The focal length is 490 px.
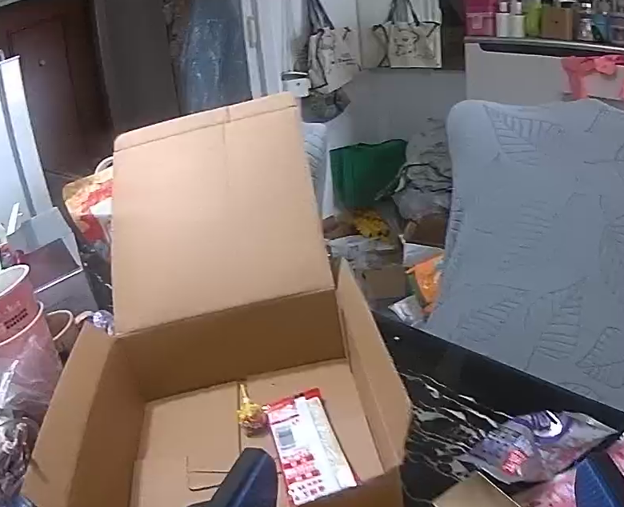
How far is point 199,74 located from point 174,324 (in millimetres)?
1912

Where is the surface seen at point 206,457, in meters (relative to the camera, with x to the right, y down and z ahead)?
(-0.102, 0.178, 0.411)

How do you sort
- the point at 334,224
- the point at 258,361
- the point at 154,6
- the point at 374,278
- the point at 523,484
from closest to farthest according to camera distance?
the point at 523,484, the point at 258,361, the point at 374,278, the point at 334,224, the point at 154,6

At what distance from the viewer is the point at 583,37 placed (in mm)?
1374

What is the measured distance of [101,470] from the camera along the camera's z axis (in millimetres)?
346

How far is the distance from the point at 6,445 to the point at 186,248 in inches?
10.47

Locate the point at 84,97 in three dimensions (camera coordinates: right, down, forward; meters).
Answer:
(-1.813, -1.242, 3.419)

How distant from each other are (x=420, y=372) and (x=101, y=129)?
3759mm

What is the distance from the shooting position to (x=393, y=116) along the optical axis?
2378 millimetres

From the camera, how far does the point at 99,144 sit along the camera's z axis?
358.6cm

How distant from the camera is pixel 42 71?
10.307ft

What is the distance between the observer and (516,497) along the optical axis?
309 mm

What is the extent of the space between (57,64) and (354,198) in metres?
2.632

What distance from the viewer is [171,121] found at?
568mm

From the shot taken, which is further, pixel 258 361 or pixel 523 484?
pixel 258 361

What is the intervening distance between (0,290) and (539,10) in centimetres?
171.0

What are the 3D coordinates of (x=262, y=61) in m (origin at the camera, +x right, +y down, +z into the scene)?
(-0.235, -0.804, 1.961)

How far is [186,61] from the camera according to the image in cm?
212.4

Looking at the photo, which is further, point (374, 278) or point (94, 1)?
point (94, 1)

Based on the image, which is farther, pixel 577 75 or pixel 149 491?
pixel 577 75

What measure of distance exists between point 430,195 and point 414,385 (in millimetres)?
1692

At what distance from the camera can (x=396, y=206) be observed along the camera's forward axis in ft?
7.315

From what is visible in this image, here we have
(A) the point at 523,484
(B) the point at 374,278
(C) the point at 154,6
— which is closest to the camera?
(A) the point at 523,484
